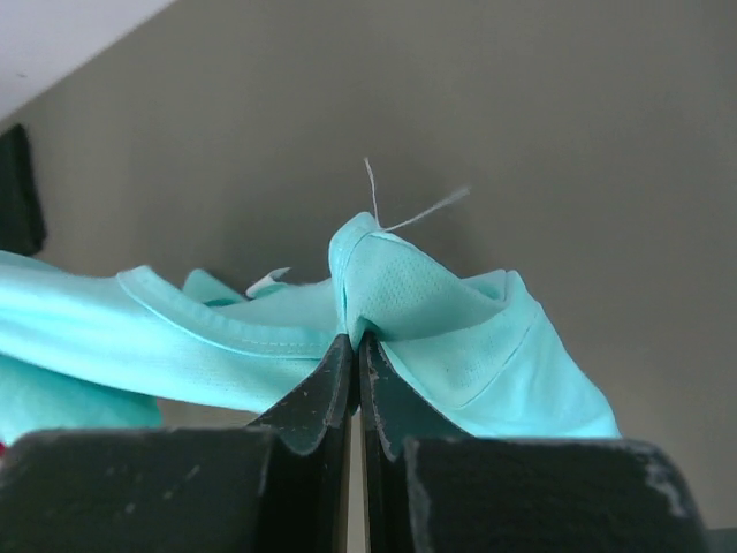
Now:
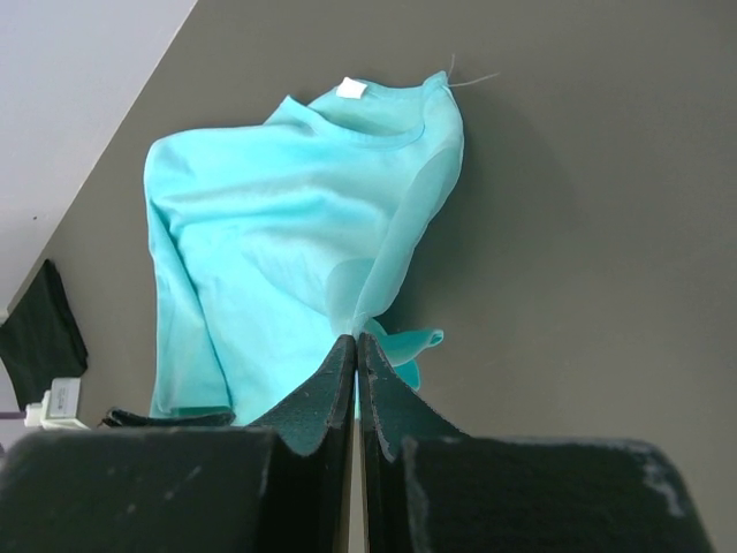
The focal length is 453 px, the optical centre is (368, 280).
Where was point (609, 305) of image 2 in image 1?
[591, 312]
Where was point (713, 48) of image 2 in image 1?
[721, 144]
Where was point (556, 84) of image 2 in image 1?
[602, 129]
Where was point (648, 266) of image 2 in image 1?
[629, 290]
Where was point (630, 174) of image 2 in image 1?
[636, 217]
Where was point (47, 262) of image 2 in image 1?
[19, 126]
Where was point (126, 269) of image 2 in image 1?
[121, 160]
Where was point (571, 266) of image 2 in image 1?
[571, 274]
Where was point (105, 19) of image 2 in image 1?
out of view
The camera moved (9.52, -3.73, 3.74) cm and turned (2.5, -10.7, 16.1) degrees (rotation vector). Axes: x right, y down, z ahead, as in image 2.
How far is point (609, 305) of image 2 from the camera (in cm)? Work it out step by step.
In image 1: (591, 312)
Lens distortion: small
With the camera's turn undone = (591, 312) rotated by (-2.5, 10.7, -16.1) degrees = (711, 253)
Disparity in x = 711 - 609 = 102 px
Pixels from centre = 711 - 368 = 343 px
Depth = (focal length × move right - pixels from centre × move ahead) / disparity = (453 × 9.52 - 343 × 3.74) / 102 = (4312.56 - 1282.82) / 102 = 3029.74 / 102 = 29.7 cm
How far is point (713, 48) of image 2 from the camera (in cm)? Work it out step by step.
In image 1: (721, 144)
Lens distortion: small
With the camera's turn undone = (721, 144) rotated by (-2.5, 10.7, -16.1) degrees = (810, 24)
Disparity in x = 810 - 713 = 97 px
Pixels from centre = 810 - 368 = 442 px
Depth = (focal length × move right - pixels from centre × move ahead) / disparity = (453 × 9.52 - 442 × 3.74) / 97 = (4312.56 - 1653.08) / 97 = 2659.48 / 97 = 27.4 cm
